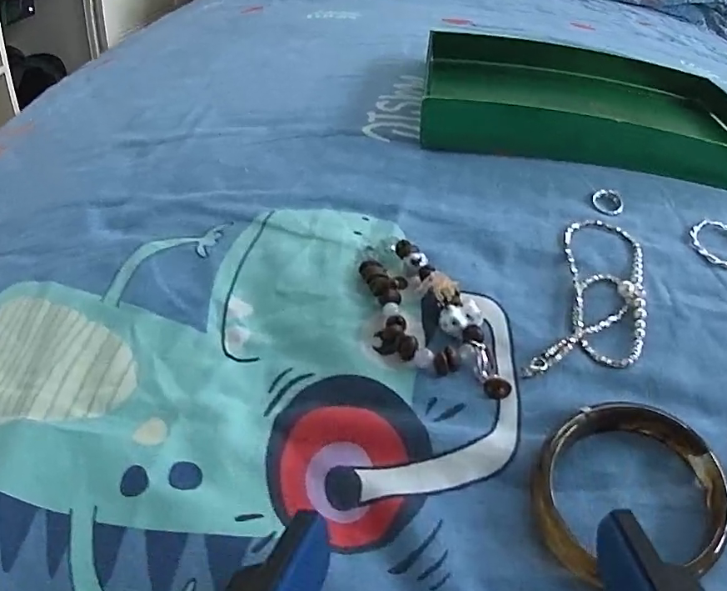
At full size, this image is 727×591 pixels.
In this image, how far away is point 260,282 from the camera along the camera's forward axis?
0.787ft

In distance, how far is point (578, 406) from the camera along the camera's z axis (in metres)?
0.181

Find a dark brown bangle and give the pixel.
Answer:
[630, 491]

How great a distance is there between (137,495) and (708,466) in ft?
0.704

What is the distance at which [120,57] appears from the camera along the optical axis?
0.677 m

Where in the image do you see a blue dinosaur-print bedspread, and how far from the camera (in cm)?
(156, 170), 33.2 cm

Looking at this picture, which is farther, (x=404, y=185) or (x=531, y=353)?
(x=404, y=185)

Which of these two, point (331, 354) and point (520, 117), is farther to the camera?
point (520, 117)

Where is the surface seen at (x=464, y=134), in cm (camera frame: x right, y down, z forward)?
(5.9, -10.2, 30.7)

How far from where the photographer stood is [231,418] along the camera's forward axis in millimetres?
192

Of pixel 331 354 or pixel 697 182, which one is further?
pixel 697 182

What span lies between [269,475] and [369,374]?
0.184 feet

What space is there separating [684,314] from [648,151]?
5.41 inches

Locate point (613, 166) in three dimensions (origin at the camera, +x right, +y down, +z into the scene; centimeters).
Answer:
(15.9, -9.1, 30.2)

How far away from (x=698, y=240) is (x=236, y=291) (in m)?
0.251

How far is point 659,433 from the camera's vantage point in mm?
166

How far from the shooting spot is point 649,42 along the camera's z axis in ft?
2.303

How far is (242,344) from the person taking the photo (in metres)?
0.217

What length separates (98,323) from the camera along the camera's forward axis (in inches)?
9.16
